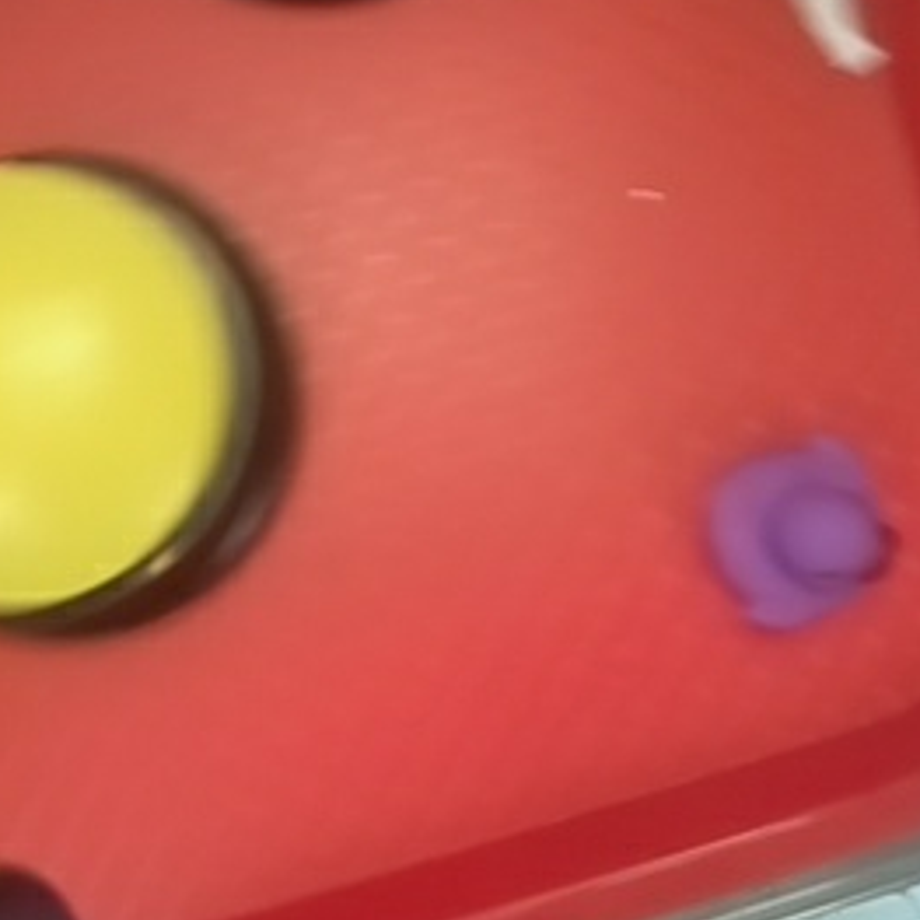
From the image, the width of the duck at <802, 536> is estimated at 31 millimetres.
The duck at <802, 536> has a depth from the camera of 204 millimetres.
